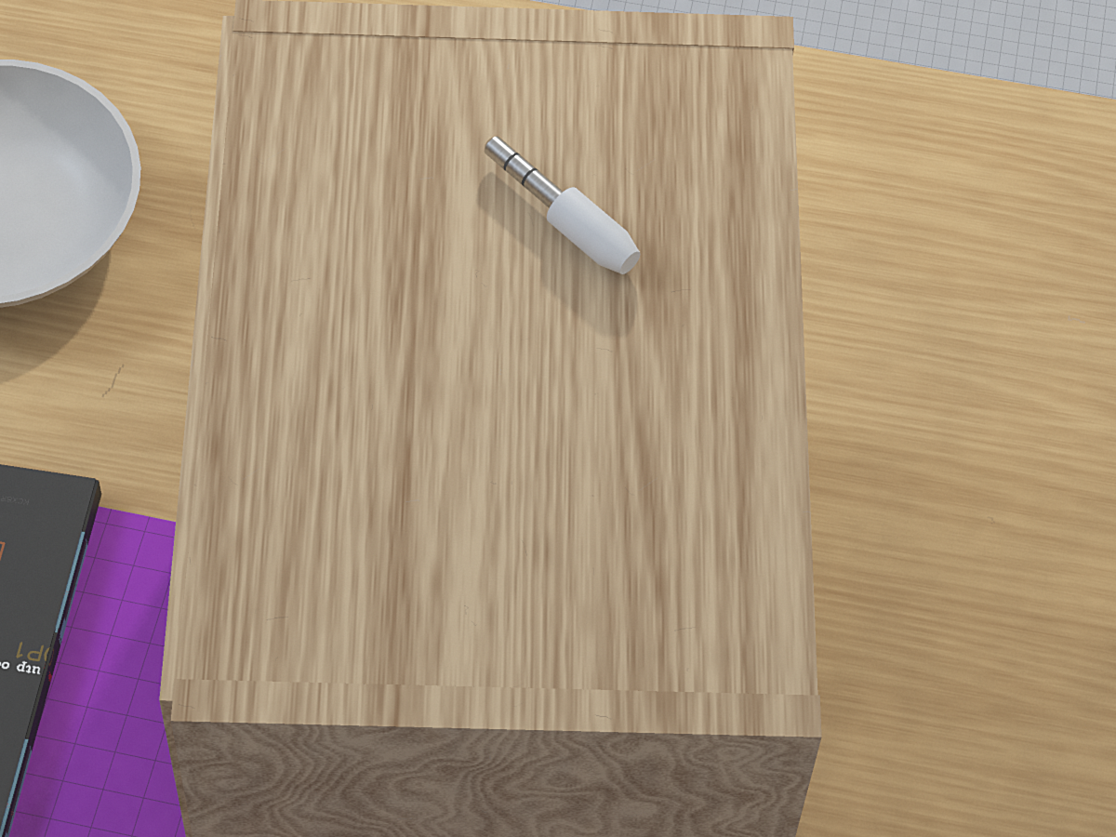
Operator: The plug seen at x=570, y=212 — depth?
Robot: 81.5 centimeters
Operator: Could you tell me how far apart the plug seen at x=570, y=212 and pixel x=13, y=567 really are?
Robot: 29.1 centimeters
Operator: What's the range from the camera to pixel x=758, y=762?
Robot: 75.8 centimeters
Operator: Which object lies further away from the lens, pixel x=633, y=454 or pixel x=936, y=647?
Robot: pixel x=936, y=647
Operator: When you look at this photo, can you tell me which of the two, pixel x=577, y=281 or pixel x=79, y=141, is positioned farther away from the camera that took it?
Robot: pixel x=79, y=141
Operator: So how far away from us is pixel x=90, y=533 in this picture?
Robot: 102.1 centimeters
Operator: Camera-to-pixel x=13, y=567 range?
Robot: 100.1 centimeters
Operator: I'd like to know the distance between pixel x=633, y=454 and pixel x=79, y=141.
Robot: 38.9 centimeters
